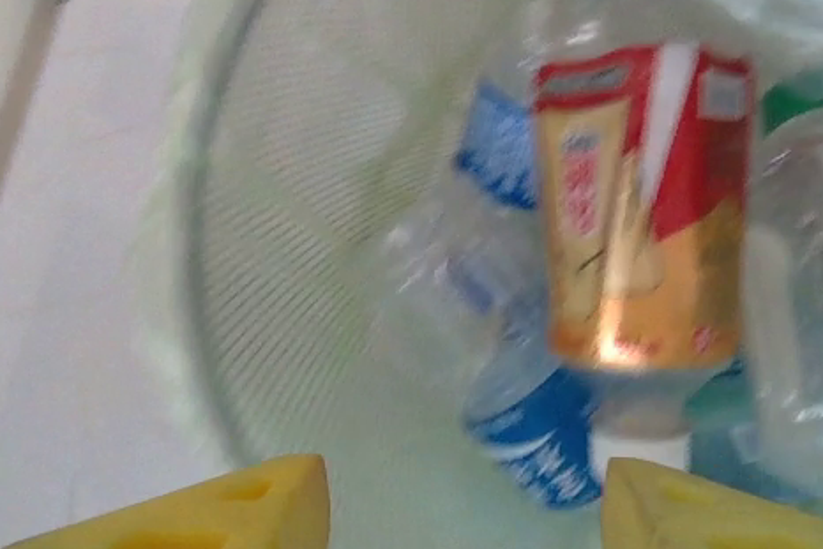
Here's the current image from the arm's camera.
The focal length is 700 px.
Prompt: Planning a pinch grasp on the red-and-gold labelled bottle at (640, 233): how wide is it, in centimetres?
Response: Approximately 5.8cm.

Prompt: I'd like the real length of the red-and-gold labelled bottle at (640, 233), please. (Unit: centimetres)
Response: Approximately 9.0cm.

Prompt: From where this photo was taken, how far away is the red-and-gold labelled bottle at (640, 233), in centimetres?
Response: Approximately 19.1cm.

